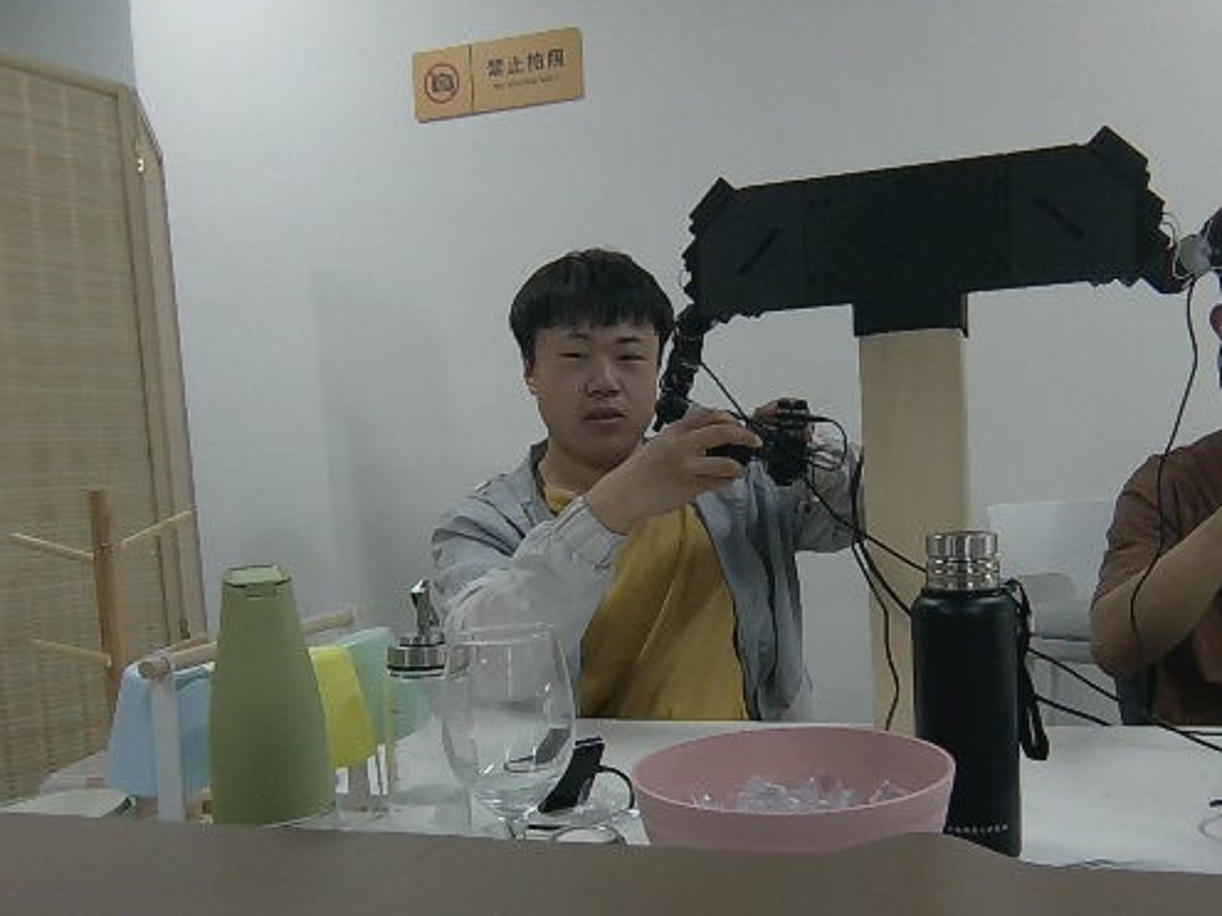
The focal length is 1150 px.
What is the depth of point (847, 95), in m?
2.35
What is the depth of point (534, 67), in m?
2.51
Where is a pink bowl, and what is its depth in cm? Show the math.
Pixel: (865, 759)
Opposite edges: (638, 788), (949, 788)
Span in pixels = 949 - 638 = 311 px
Actual span ~ 19.0 cm
Depth = focal length * actual span / span in pixels = 1150 * 19.0 / 311 = 70.3 cm
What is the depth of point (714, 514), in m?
1.39
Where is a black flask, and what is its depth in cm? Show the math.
Pixel: (964, 616)
Opposite edges: (915, 694), (1016, 693)
Span in pixels = sqrt((1016 - 915)**2 + (694 - 693)**2) = 101 px
Actual span ~ 6.7 cm
Depth = focal length * actual span / span in pixels = 1150 * 6.7 / 101 = 76.3 cm
